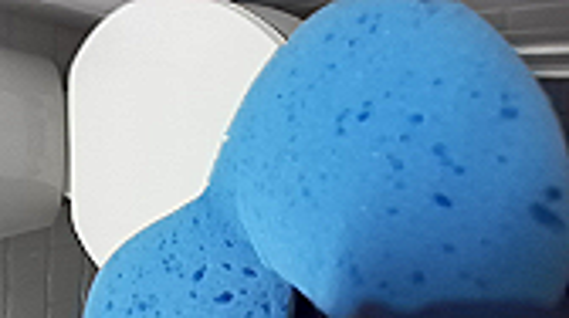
Work out how far pixel (35, 262) is from the camera's viewpoint. Measure in centimeters. Tell me briefly. -> Looks like 71.8 cm.
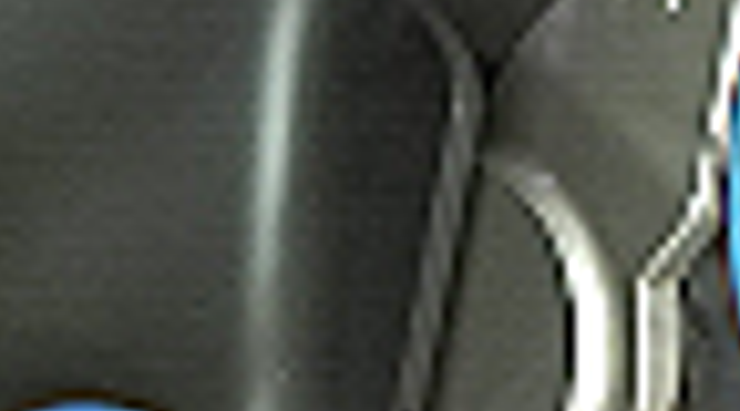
Work out how far pixel (704, 77) is from the camera's viewpoint. Measure in centimeters. Tell me briefly. -> Looks like 22.4 cm.
